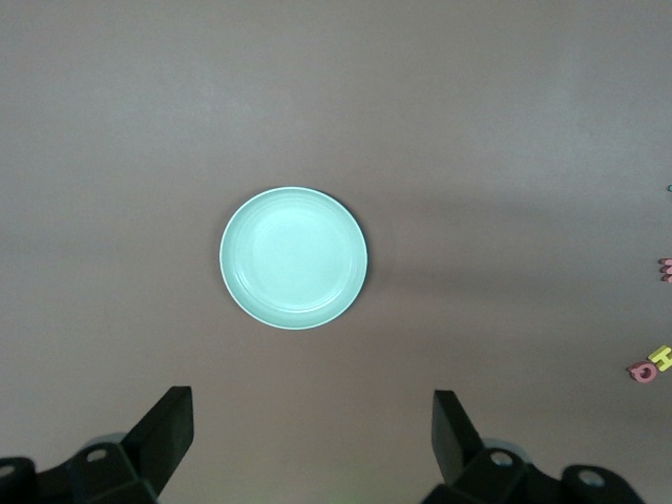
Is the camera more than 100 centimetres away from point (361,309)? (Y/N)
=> N
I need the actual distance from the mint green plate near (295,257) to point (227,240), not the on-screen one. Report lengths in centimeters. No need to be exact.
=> 10 centimetres
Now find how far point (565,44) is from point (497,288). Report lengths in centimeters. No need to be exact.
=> 33 centimetres
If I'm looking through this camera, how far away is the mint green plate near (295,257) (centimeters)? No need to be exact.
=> 57 centimetres
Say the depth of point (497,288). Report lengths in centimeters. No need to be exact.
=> 59 centimetres
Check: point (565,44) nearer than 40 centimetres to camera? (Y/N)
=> N
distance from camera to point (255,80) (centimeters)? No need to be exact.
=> 52 centimetres
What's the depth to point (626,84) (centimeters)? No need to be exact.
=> 53 centimetres
